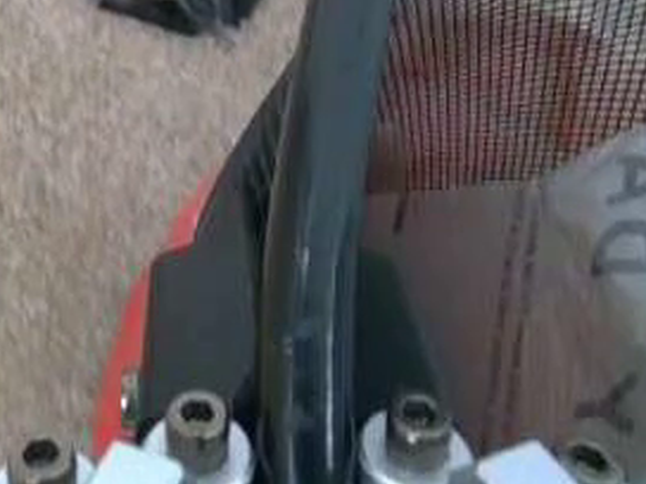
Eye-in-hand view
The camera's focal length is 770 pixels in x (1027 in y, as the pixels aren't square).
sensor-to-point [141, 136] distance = 13.3 inches
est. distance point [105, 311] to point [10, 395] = 1.9 inches
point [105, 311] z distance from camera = 12.4 inches
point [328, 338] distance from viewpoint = 3.8 inches
